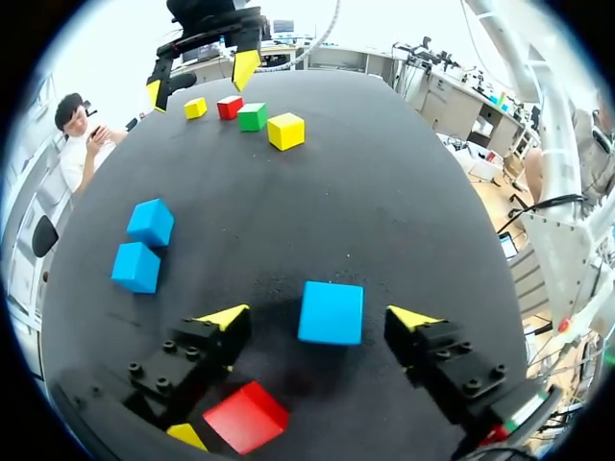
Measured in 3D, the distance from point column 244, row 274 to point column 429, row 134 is 326 mm.
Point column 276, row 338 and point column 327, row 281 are 50 mm apart.
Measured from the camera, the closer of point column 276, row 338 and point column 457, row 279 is point column 276, row 338.
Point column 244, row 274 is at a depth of 132 mm.
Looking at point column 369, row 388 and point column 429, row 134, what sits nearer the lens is point column 369, row 388.
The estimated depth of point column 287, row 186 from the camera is 178 mm.
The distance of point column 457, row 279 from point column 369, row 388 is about 109 mm.
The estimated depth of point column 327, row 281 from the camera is 133 mm.
